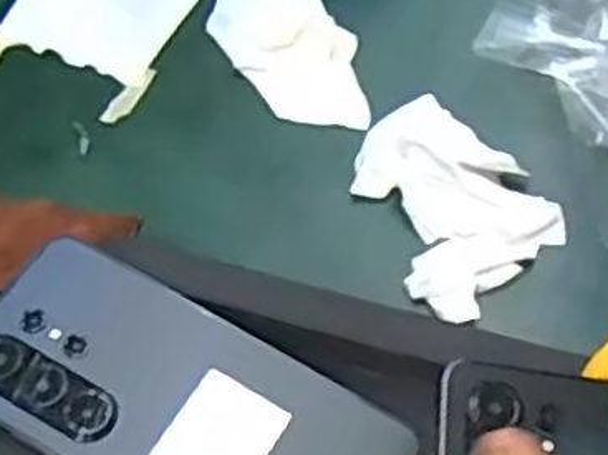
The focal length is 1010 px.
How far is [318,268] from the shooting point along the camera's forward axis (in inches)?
17.82

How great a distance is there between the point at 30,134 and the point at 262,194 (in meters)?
0.12

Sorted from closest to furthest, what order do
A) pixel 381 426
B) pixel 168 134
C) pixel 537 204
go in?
pixel 381 426 < pixel 537 204 < pixel 168 134

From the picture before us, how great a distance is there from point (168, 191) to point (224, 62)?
8.5 centimetres

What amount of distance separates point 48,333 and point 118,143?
134 mm

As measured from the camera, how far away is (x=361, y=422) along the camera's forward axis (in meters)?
0.39

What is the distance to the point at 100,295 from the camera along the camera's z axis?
1.321ft

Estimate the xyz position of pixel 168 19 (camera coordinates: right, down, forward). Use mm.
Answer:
(-72, -111, 541)

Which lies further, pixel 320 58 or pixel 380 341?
pixel 320 58

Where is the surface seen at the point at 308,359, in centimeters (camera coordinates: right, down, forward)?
(0.2, 5.2, 39.6)

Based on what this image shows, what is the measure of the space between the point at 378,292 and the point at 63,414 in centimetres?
14.1

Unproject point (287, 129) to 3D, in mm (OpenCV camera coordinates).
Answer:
(-8, -48, 498)

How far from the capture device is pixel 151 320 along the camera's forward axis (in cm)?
39.9

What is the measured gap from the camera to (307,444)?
37.9 cm

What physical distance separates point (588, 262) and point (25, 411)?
243 millimetres

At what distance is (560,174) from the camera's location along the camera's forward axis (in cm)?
46.0

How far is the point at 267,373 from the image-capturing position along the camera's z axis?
39.1 cm

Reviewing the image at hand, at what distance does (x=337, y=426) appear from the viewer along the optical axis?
38.3 centimetres

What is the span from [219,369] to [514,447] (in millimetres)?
130

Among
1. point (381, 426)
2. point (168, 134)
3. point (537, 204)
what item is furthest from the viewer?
point (168, 134)

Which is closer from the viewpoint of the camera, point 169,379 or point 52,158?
point 169,379

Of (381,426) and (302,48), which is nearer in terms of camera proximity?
(381,426)

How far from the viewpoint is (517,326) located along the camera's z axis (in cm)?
42.6
